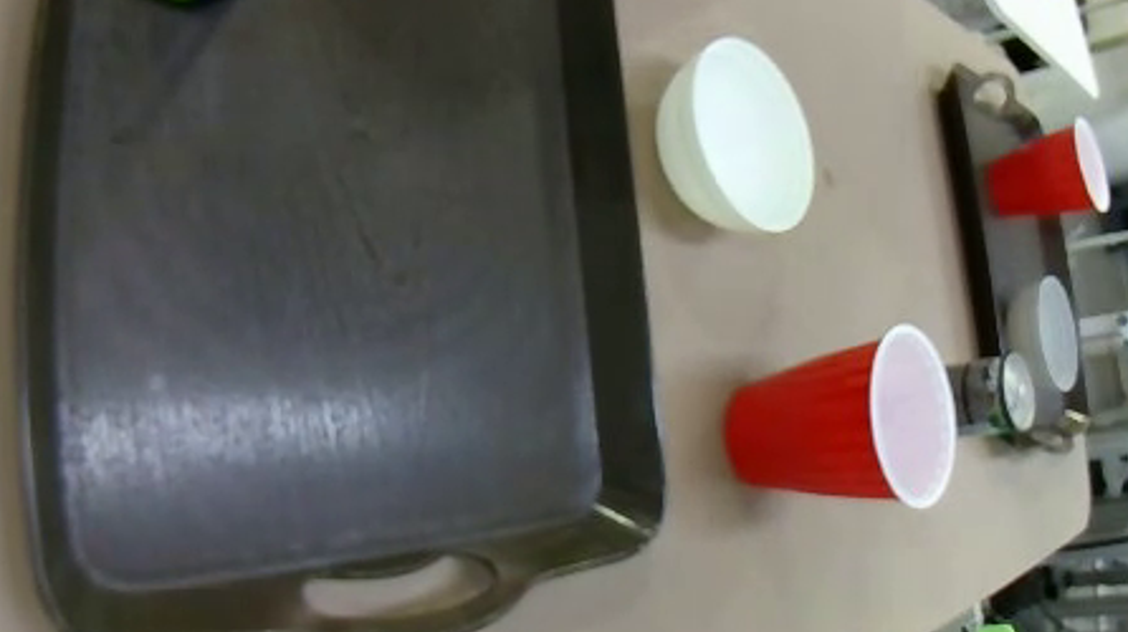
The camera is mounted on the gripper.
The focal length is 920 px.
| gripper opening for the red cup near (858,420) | 3 in |
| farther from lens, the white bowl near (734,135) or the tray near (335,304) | the white bowl |
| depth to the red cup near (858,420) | 18 in |
